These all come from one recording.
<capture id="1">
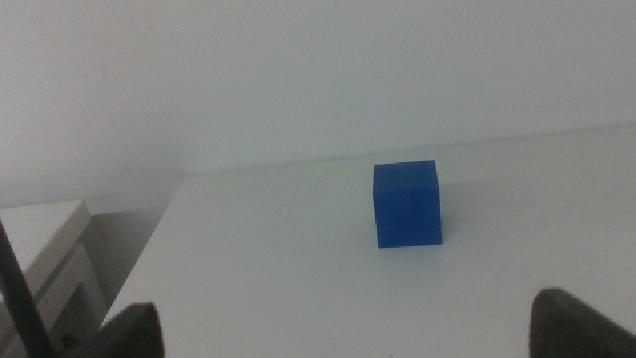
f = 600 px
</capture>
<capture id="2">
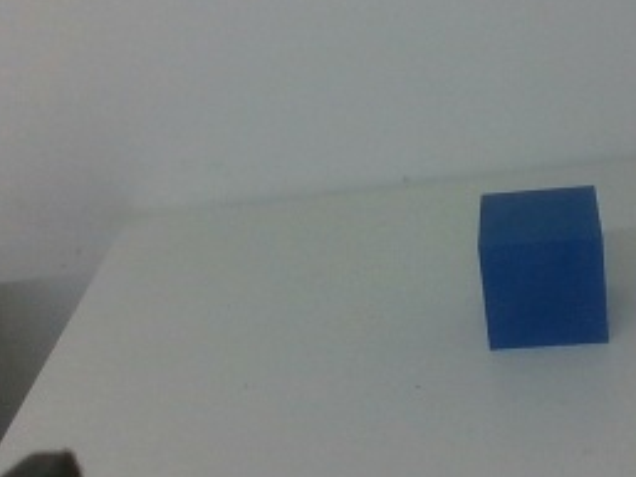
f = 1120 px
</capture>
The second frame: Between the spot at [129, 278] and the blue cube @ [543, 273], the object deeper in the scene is the spot at [129, 278].
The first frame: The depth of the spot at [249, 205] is 595 millimeters.
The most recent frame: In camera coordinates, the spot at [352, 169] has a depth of 661 millimeters.
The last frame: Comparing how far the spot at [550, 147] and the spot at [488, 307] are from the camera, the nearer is the spot at [488, 307].
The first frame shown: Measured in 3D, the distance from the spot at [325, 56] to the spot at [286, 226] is 187 millimeters.
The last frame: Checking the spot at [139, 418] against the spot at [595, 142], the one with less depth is the spot at [139, 418].
